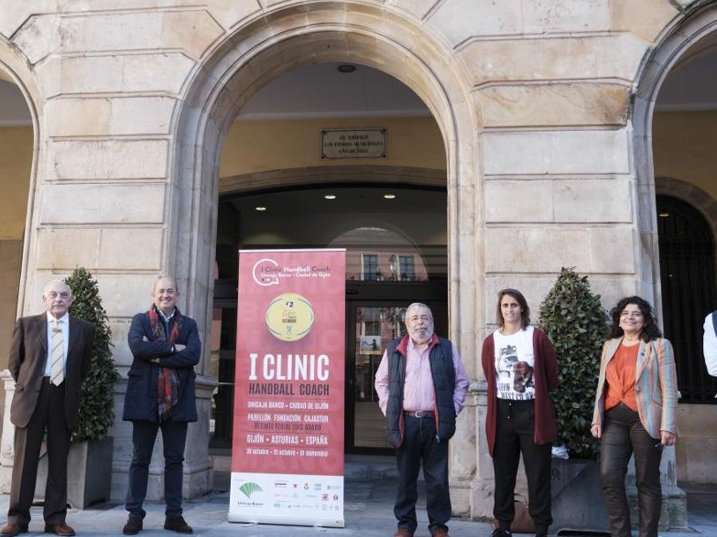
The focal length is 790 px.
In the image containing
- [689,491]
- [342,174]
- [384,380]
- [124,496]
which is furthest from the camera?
[342,174]

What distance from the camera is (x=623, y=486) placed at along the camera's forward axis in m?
5.78

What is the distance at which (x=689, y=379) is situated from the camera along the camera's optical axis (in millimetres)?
12372

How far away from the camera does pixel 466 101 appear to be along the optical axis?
835cm

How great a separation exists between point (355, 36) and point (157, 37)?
221cm

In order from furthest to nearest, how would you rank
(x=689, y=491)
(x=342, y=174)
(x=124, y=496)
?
(x=342, y=174) → (x=689, y=491) → (x=124, y=496)

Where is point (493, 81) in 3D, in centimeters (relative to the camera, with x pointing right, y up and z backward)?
(137, 193, -821)

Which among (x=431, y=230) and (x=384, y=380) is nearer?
(x=384, y=380)

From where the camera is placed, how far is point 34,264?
8.15m

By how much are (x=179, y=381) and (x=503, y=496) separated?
2.60 meters

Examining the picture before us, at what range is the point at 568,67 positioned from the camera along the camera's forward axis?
26.9 feet

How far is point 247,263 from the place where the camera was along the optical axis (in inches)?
267

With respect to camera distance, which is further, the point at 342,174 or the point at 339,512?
the point at 342,174

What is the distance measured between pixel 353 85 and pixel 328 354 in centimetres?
609

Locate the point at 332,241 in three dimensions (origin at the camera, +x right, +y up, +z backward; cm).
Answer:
(-45, 47, -1332)

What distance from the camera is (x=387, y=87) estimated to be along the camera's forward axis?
11.7 meters

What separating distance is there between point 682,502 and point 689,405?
205 inches

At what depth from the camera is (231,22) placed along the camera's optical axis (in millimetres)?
8480

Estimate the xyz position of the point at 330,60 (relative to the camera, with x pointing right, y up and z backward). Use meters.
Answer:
(-0.34, 2.46, -9.24)

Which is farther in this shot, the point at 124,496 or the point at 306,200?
the point at 306,200

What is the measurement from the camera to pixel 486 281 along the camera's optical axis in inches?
308

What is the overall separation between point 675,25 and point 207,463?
6609mm

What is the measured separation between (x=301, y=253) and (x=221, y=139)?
2.97 meters
